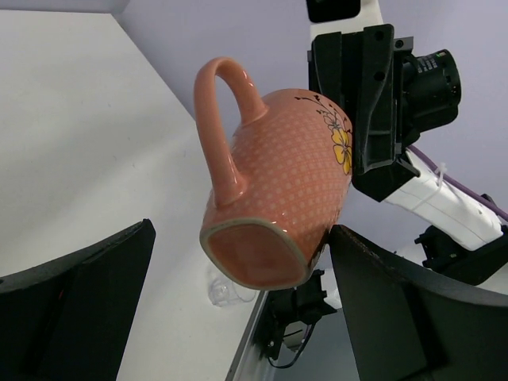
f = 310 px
Is the robot's tool lined up with the salmon-pink mug, allowing 1.8 centimeters of error?
a: Yes b: No
b
